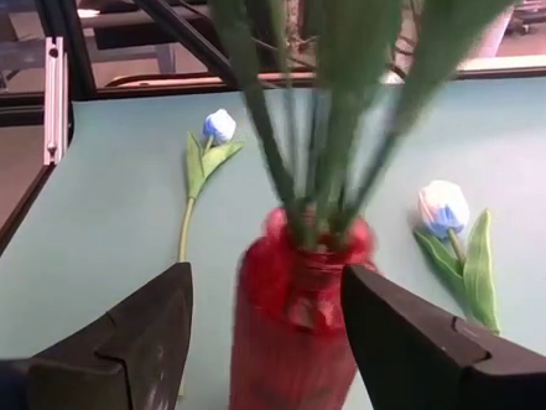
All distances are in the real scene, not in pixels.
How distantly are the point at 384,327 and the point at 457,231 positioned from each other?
26.3cm

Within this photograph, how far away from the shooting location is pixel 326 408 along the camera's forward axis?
5.71 inches

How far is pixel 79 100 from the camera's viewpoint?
52.3 centimetres

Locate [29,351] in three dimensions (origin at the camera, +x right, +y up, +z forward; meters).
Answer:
(-0.154, -0.092, 0.235)

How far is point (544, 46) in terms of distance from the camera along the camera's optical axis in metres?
3.401

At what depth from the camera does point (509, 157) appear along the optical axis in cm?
44.2

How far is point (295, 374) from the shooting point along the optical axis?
0.132 metres

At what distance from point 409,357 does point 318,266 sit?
45mm

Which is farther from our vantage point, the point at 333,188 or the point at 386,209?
the point at 386,209

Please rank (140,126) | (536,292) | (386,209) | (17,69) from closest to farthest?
(536,292) → (386,209) → (140,126) → (17,69)

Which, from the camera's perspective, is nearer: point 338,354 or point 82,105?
point 338,354

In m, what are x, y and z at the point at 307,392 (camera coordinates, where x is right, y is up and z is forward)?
(0.012, -0.064, 0.136)

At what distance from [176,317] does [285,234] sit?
0.046 meters

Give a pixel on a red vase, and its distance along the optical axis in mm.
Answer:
[291, 342], 124 mm

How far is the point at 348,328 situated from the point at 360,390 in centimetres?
14.7

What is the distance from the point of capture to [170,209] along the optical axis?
0.358 m

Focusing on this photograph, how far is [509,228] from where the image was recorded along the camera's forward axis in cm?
34.8

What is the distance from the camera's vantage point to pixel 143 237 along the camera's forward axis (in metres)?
0.326
